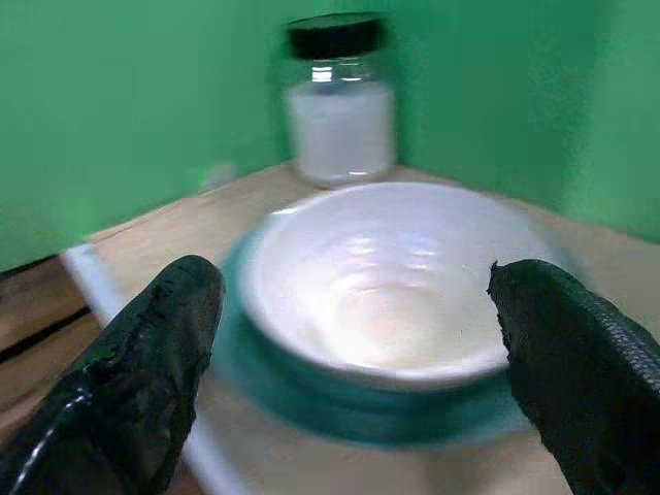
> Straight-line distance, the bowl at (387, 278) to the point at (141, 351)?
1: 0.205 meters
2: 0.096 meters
1: 0.205 meters
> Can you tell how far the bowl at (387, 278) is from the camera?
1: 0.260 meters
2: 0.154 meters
1: 0.260 meters
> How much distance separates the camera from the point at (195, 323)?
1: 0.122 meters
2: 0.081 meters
2: 0.081 meters
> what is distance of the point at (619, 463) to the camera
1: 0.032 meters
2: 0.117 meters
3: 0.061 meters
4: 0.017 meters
3: 0.061 meters
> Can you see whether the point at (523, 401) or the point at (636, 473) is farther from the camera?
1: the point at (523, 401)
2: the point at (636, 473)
1: the point at (523, 401)
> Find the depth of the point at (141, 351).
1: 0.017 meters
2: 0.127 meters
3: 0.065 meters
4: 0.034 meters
3: 0.065 meters
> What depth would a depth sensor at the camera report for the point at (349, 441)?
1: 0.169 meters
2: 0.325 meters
1: 0.169 meters
